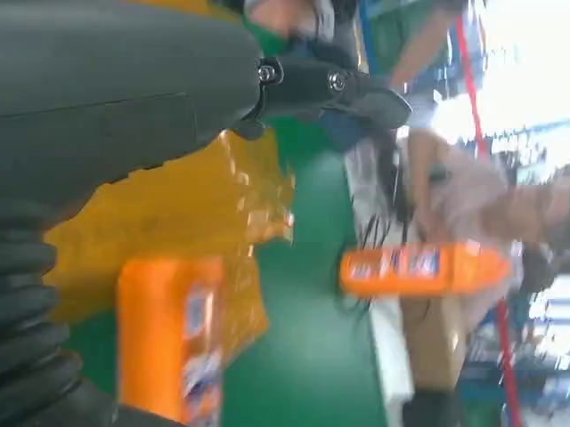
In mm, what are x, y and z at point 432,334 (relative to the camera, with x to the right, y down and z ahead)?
(330, 271, 821)

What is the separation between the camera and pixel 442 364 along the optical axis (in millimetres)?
826

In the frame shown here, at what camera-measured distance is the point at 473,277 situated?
20.93 inches

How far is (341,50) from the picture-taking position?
1.734 feet

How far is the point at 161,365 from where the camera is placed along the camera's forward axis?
292 millimetres

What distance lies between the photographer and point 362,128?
68.9 cm

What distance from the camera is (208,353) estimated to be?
1.061ft

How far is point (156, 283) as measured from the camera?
301mm

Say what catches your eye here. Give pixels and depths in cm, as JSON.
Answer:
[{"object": "bottle", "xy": [170, 343], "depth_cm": 29.5}]

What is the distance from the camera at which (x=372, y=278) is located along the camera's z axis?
61.9 centimetres
